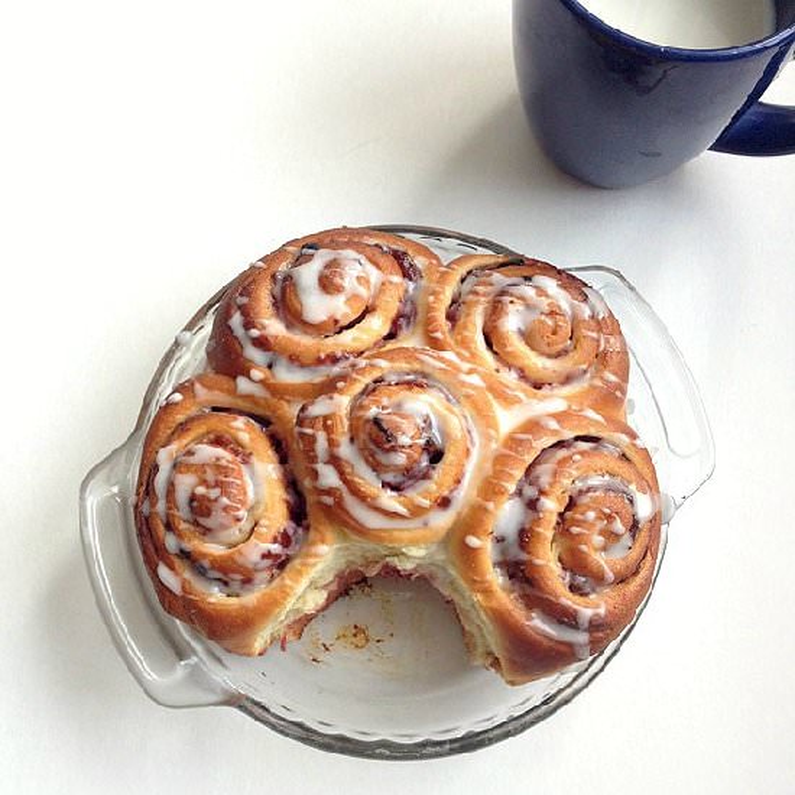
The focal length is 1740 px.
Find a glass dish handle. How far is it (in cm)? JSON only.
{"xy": [132, 599], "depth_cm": 76.0}
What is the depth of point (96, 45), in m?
0.886
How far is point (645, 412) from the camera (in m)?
0.802
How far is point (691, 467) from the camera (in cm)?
79.0
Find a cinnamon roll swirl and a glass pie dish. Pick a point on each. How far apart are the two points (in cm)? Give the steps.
Cinnamon roll swirl: at (224, 513), depth ≈ 69.5 cm
Glass pie dish: at (376, 625), depth ≈ 77.3 cm
Gap in the image plane ≈ 8.1 cm
Depth gap = 77.3 − 69.5 = 7.8 cm
Distance = √(gap in the image plane² + depth gap²) = √(8.1² + 7.8²) = 11.2 cm
